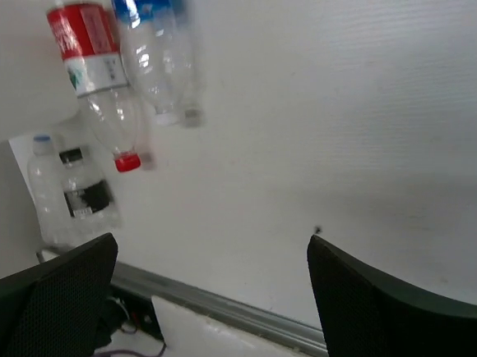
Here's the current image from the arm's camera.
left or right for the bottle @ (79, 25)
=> left
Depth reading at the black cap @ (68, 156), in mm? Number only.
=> 493
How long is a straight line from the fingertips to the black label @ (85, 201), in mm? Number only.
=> 402
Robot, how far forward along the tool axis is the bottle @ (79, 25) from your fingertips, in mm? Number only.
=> 280
